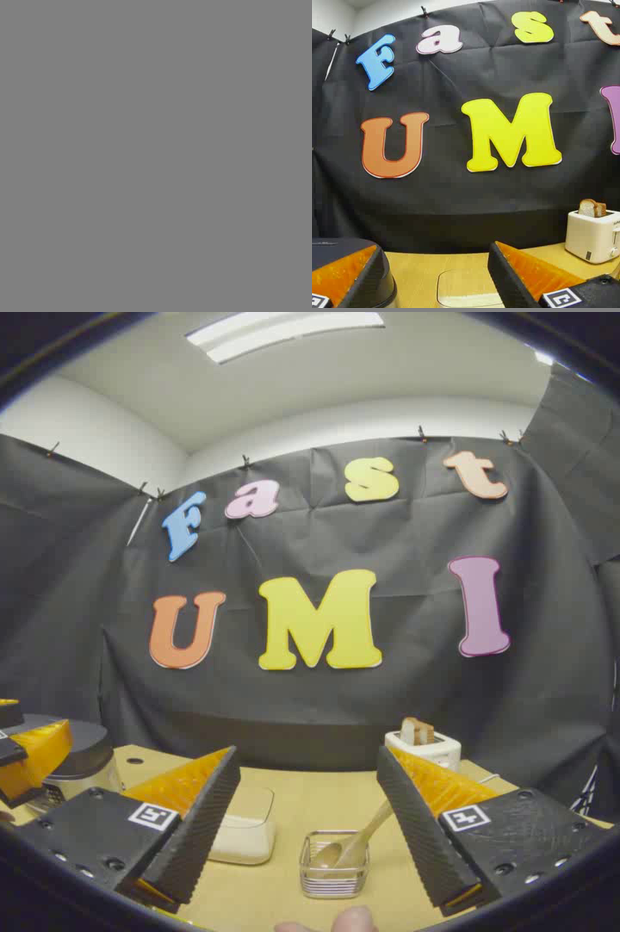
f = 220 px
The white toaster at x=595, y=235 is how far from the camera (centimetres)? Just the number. 46.4
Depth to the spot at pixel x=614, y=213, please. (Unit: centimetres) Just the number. 49.4
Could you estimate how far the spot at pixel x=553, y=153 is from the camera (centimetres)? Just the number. 66.1
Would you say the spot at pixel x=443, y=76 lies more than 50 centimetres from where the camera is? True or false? True
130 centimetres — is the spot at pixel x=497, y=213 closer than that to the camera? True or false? True
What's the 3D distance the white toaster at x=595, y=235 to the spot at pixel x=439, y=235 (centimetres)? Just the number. 51.6
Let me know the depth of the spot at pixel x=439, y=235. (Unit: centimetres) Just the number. 70.1
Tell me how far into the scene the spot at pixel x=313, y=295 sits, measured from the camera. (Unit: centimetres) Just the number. 5.6
